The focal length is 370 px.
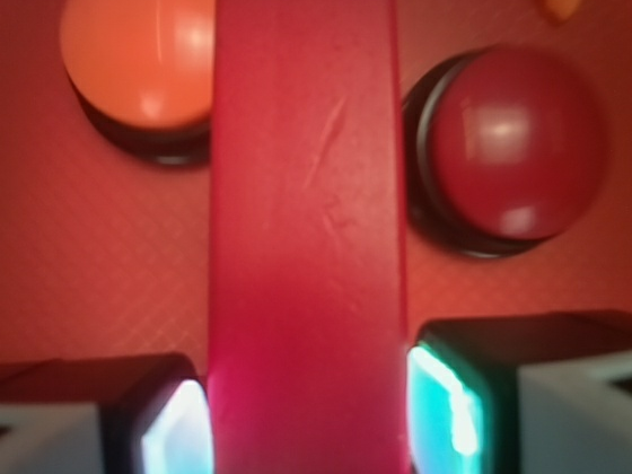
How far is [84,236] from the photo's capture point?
0.15m

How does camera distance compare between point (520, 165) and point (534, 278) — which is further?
point (534, 278)

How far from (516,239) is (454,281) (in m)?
0.04

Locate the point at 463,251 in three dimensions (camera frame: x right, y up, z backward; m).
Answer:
(0.063, -0.006, -0.160)

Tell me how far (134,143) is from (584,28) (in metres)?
0.21

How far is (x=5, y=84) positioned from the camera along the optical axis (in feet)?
0.49

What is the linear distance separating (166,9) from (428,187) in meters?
0.11

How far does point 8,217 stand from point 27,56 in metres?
0.07

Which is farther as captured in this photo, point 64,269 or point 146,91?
point 64,269

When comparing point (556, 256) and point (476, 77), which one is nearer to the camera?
point (476, 77)

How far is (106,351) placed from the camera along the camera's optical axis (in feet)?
0.51

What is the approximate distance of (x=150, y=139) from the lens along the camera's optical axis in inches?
5.39

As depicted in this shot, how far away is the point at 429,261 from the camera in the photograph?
0.539ft

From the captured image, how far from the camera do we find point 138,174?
0.15 meters

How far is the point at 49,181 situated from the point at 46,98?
36 millimetres

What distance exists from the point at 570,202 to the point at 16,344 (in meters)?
0.23

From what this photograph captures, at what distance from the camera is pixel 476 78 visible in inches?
5.10

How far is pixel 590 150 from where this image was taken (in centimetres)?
13.4

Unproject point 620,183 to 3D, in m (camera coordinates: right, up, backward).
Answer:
(0.146, 0.026, -0.171)

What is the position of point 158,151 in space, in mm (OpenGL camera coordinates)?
(-63, 34, -146)

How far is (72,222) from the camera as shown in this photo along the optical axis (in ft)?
0.50
